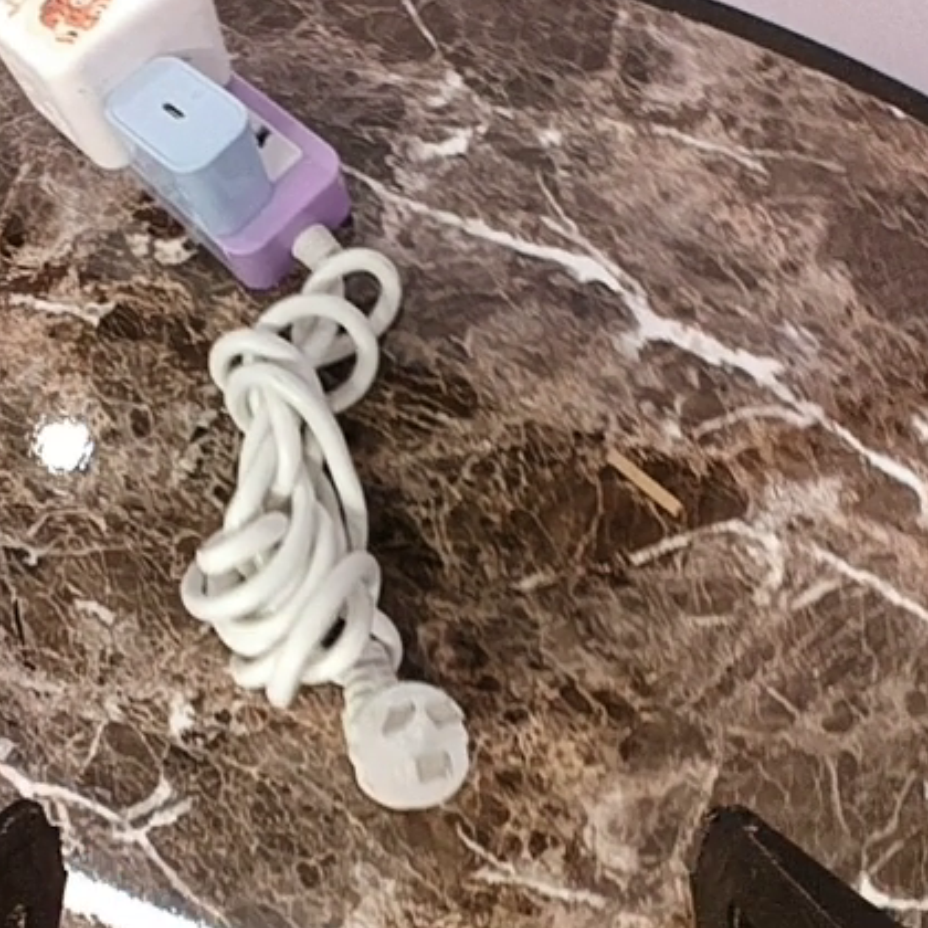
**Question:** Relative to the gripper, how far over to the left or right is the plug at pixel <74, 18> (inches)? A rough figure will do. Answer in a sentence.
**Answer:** That's 3 inches to the left.

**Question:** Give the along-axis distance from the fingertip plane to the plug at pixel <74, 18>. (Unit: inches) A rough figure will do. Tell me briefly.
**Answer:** 6 inches along the approach axis.

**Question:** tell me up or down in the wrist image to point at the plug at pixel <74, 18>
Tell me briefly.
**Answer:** Up, as the camera sees it.

